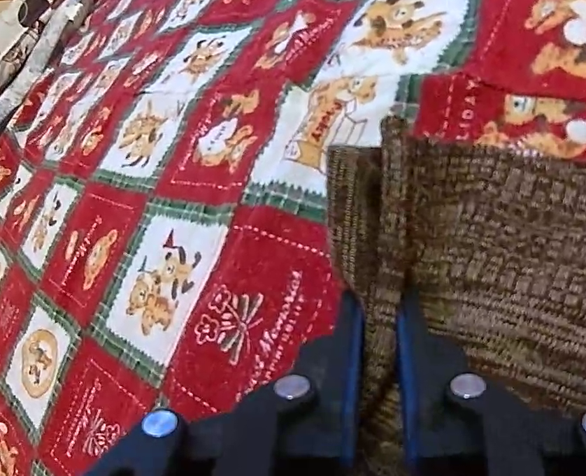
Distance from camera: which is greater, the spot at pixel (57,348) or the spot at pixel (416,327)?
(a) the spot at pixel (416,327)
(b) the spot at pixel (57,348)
b

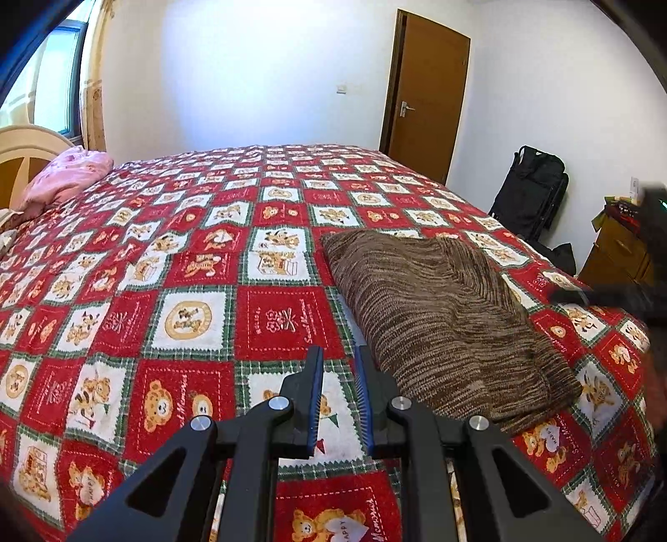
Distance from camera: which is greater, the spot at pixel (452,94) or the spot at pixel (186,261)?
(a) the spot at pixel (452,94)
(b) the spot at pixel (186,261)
a

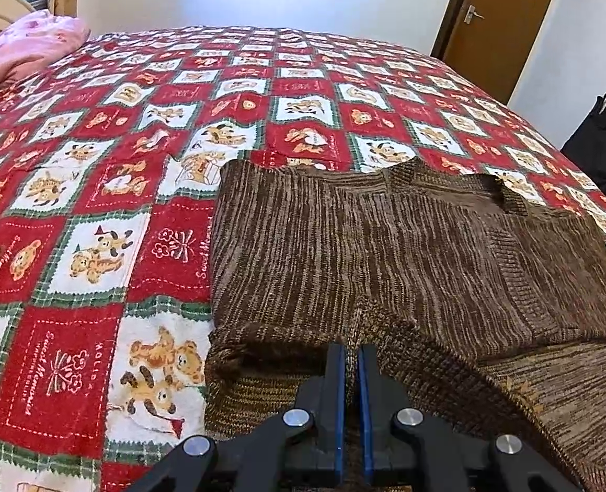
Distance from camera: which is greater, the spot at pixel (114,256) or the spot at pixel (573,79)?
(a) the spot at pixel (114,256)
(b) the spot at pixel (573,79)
b

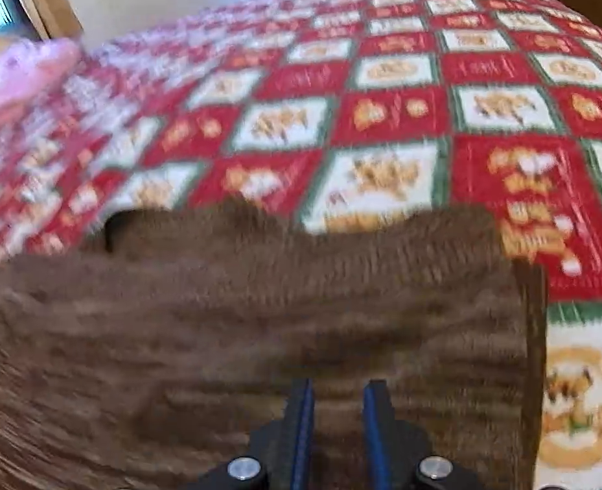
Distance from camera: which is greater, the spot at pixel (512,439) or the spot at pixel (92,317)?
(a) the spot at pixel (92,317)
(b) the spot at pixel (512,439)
a

